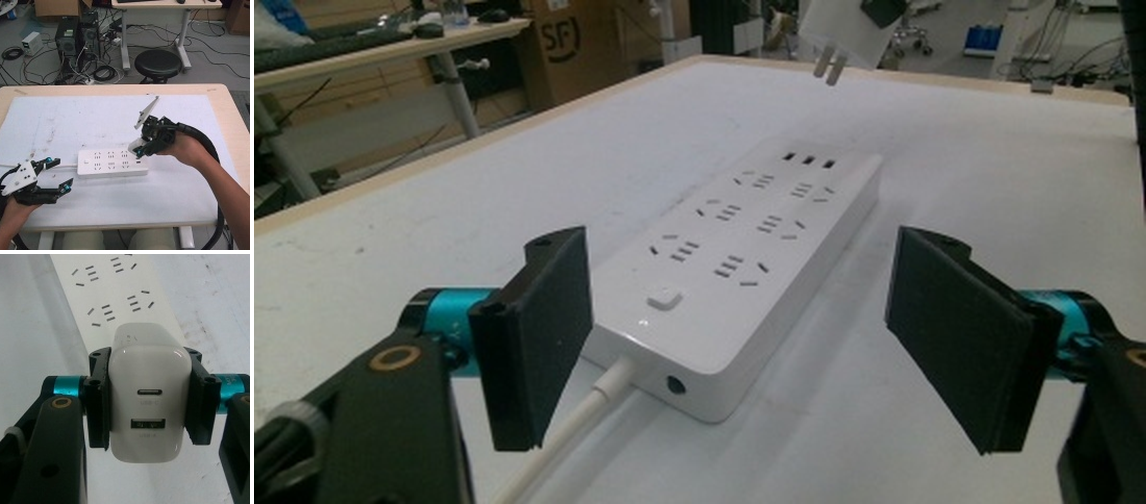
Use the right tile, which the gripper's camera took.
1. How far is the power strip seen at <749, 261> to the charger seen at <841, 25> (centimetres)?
12.6 cm
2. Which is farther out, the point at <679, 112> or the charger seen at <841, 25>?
the point at <679, 112>
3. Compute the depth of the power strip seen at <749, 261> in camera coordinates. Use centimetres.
21.8 cm
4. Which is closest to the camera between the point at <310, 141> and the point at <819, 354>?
the point at <819, 354>
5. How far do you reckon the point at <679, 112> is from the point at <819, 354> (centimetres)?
35.6 cm
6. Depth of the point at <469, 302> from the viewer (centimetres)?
8.0 cm
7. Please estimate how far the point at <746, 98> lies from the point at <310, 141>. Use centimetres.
163.5 cm
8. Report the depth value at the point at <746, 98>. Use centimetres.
51.8 cm
